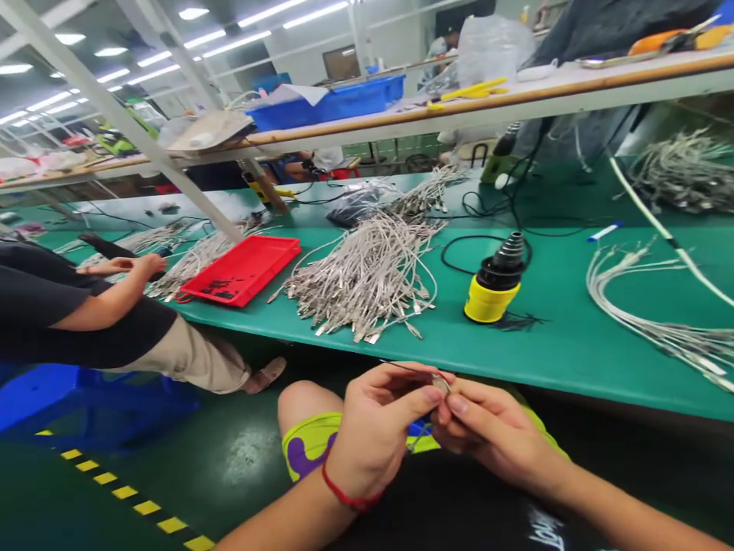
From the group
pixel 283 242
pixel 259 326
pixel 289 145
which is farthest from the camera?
pixel 283 242

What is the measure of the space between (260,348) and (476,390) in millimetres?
1214

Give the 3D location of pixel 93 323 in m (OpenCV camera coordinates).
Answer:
(-0.582, 0.134, 0.484)

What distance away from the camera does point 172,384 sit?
1.17 metres

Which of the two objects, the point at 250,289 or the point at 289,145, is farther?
the point at 250,289

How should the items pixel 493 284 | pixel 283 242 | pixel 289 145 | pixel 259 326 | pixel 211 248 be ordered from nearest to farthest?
pixel 493 284, pixel 289 145, pixel 259 326, pixel 283 242, pixel 211 248

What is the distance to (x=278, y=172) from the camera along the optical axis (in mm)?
2417

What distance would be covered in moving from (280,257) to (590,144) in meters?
1.29

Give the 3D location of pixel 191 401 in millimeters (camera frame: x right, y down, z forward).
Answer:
(-929, 879, 1229)

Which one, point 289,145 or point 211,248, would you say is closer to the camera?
point 289,145

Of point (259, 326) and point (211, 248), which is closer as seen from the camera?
point (259, 326)

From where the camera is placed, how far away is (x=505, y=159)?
3.086 feet

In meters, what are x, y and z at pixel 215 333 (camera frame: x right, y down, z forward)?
(-0.593, 0.301, 0.910)

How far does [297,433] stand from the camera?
487mm

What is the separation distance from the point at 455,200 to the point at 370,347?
2.751 feet

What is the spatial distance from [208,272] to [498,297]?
87.1 centimetres

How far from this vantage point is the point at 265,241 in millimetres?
843

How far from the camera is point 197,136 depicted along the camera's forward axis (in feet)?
1.88

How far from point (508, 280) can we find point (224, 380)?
1065 mm

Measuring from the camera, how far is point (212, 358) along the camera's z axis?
0.83m

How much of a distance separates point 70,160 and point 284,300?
4.381 ft

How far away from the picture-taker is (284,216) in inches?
44.51

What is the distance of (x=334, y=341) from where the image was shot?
0.57m
